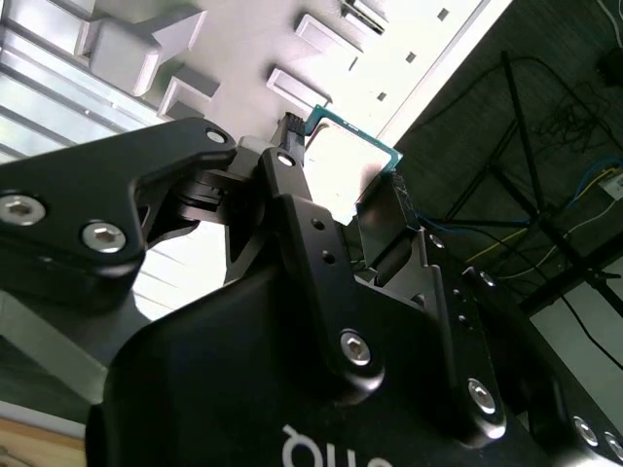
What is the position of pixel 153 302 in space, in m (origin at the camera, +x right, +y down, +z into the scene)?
(-0.200, 0.090, 0.493)

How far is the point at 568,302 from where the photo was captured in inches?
45.60

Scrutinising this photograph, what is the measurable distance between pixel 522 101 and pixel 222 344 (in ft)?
4.516

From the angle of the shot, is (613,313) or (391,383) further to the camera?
(613,313)

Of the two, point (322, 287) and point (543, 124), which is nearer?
point (322, 287)

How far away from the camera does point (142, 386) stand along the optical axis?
55 mm

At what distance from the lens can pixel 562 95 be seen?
3.874ft

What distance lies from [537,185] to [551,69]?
396 millimetres

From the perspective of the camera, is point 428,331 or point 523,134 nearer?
point 428,331

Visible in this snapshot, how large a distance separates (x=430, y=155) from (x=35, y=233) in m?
1.321

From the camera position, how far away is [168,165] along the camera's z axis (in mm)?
89

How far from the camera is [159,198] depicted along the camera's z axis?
0.092m

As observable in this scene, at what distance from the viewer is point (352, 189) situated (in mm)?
156

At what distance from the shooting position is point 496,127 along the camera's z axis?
4.035 ft

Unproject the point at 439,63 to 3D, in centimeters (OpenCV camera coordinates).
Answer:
(11.3, -14.7, 33.4)

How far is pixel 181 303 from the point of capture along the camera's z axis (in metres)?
0.497

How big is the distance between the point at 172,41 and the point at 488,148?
122.9 centimetres

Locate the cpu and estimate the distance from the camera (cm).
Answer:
(346, 161), 14.8 cm
